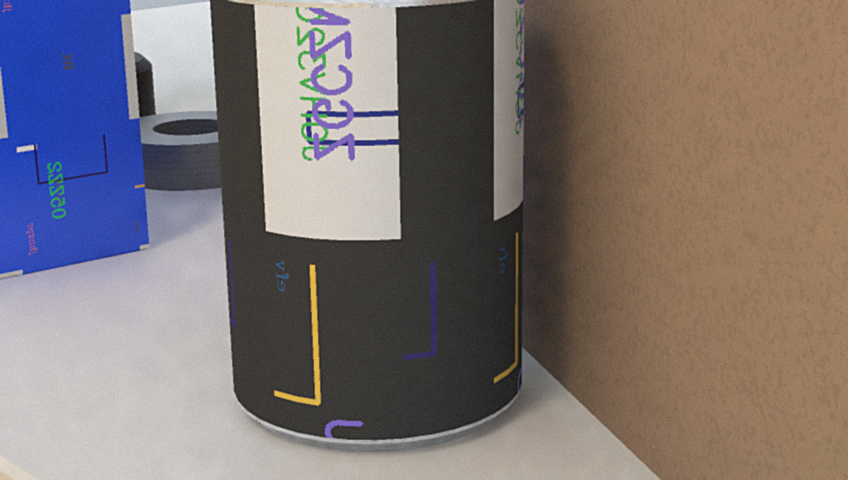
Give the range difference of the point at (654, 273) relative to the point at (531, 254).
About -0.071 m
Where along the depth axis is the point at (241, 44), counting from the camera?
About 0.303 m
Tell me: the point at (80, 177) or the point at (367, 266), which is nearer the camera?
The point at (367, 266)
